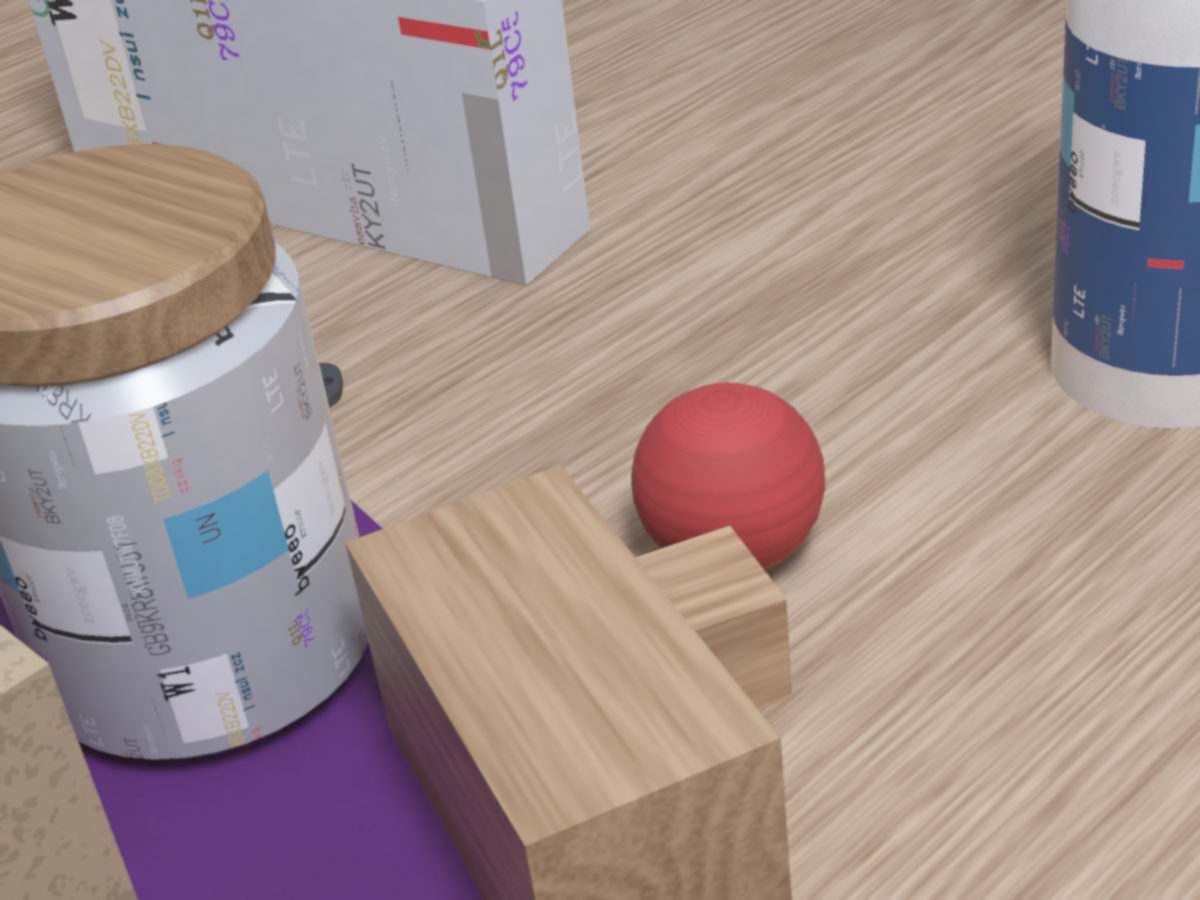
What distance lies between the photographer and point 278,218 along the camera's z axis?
57.2 cm

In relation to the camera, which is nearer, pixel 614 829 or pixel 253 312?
pixel 614 829

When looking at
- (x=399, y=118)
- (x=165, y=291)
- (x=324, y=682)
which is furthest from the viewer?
(x=399, y=118)

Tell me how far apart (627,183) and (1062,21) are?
0.569 feet

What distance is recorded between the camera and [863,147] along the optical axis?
0.576 metres

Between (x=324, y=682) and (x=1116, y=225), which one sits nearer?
(x=324, y=682)

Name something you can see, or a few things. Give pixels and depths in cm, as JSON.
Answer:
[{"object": "jar", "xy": [167, 455], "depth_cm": 33.9}]

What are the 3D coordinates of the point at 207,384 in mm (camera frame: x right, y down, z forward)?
(-71, -12, 337)

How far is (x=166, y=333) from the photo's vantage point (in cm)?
33.1

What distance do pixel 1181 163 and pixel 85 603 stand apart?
0.247m

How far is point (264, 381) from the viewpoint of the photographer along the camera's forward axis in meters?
0.348

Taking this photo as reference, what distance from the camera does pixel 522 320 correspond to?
515mm

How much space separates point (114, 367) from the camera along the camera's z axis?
32.9 cm

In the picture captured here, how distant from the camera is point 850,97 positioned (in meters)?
0.605

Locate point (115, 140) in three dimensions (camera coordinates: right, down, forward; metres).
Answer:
(-0.154, -0.099, 0.594)

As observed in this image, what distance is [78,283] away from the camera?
0.330m

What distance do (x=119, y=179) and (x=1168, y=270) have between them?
22.9cm

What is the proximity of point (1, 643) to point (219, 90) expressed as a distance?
346mm
